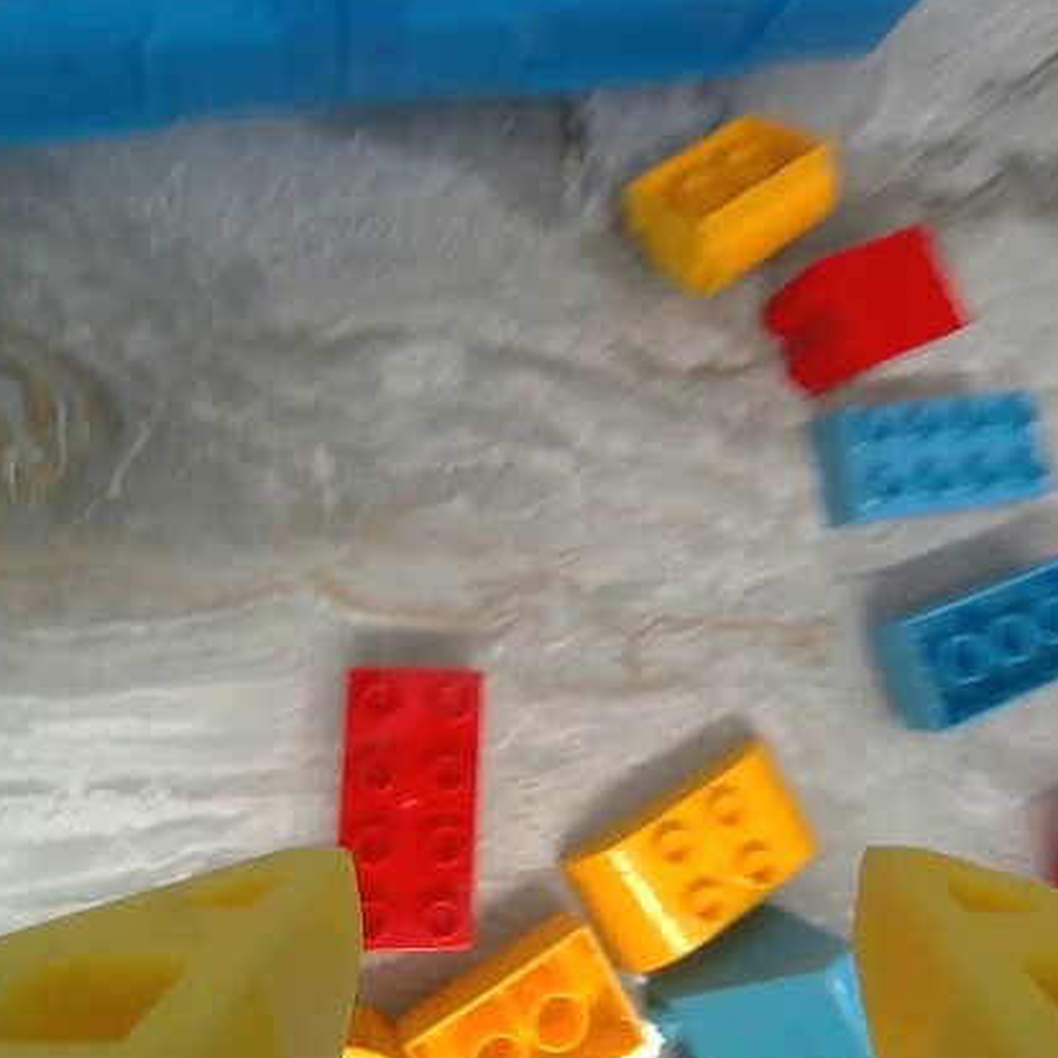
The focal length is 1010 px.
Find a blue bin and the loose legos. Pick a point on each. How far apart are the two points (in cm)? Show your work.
Blue bin: at (530, 37), depth ≈ 23.7 cm
Loose legos: at (693, 857), depth ≈ 24.2 cm
Difference across the image ≈ 20.0 cm
Depth difference = 24.2 - 23.7 = 0.5 cm
Straight-line distance = √(difference across the image² + depth difference²) = √(20.0² + 0.5²) = 20.0 cm
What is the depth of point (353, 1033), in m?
0.214
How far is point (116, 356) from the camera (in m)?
0.244
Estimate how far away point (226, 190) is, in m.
0.257
